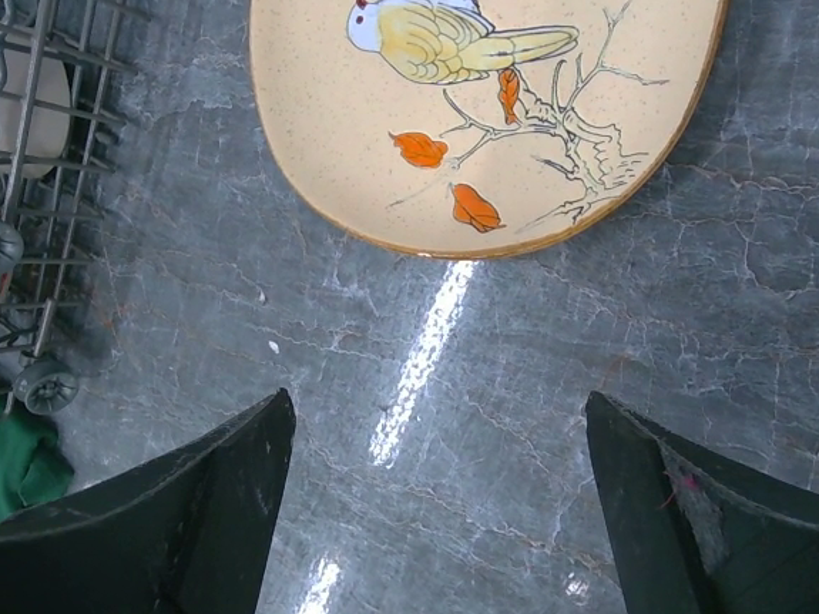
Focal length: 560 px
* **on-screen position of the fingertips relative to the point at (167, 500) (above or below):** above
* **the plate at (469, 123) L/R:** right
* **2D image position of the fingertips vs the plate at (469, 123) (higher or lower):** lower
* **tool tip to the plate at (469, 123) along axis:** 5.3 inches
